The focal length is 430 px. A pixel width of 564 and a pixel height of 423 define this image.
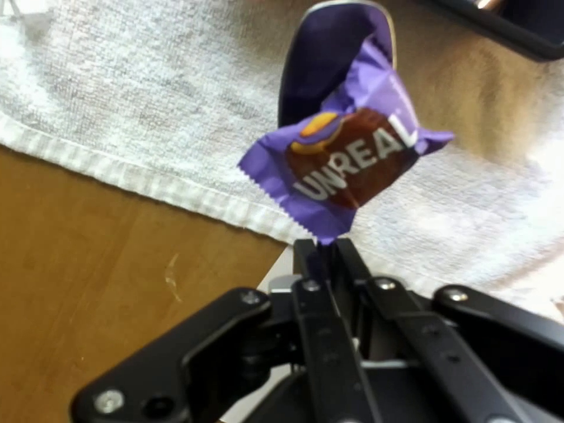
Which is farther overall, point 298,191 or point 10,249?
point 10,249

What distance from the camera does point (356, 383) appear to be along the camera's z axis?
0.264 feet

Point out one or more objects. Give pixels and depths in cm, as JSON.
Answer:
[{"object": "bare brown wooden counter", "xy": [46, 281], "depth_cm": 24.9}, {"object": "crinkled purple packet", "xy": [358, 158], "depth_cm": 13.3}, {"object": "white terry-cloth towel", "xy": [122, 100], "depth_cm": 21.9}]

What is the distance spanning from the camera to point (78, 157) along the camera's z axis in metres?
0.225

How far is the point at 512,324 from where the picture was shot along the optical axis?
11.1 centimetres

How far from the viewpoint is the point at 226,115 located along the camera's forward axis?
0.226 meters

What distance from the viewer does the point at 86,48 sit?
0.207 m

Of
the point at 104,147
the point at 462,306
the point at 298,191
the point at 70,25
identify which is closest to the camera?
the point at 462,306

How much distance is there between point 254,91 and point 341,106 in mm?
100

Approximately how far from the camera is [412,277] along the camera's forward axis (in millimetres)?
267

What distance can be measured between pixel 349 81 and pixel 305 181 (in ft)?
0.110

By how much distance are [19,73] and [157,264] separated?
0.124 m

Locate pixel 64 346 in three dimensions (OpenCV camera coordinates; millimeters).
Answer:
(-139, 86, 265)

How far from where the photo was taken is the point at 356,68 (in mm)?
132

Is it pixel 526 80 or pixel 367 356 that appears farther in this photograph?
pixel 526 80

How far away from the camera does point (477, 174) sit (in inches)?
9.77

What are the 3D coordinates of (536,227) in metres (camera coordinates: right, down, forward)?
(0.146, 0.009, 0.261)

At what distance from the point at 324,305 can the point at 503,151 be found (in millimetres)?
177
